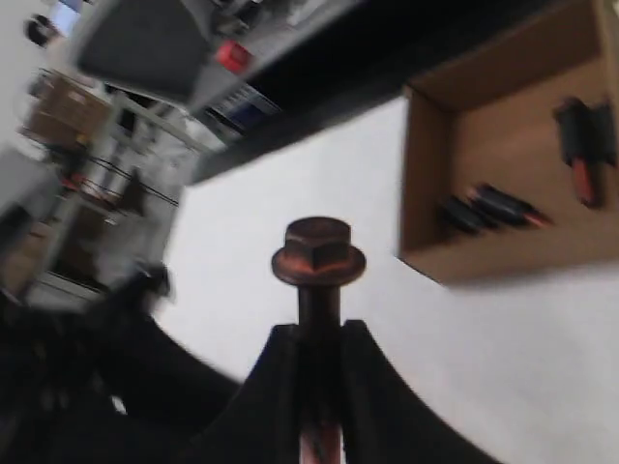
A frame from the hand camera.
Identify whichever of the surface at (235, 72) and the copper-coloured hex flange bolt at (318, 255) lies farther from the camera. Answer in a sentence. Of the surface at (235, 72) and the copper-coloured hex flange bolt at (318, 255), the one farther from the camera is the surface at (235, 72).
Identify whichever of the surface at (304, 269) and the surface at (236, 425) lies farther from the camera. Answer in a sentence. Of the surface at (304, 269) and the surface at (236, 425), the one farther from the camera is the surface at (304, 269).
Identify whichever of the surface at (262, 288) and the surface at (98, 120) lies farther from the camera. Answer in a sentence. Of the surface at (262, 288) and the surface at (98, 120), the one farther from the camera is the surface at (98, 120).
Identify whichever of the surface at (291, 84) and the surface at (224, 20) lies farther from the camera. Answer in a sentence. Of the surface at (291, 84) and the surface at (224, 20), the one farther from the camera is the surface at (224, 20).
How far would I have to move to get from the copper-coloured hex flange bolt at (318, 255) to the surface at (98, 120) in a straight line? Answer in a sentence. The segment joining the copper-coloured hex flange bolt at (318, 255) and the surface at (98, 120) has a length of 2562 millimeters.
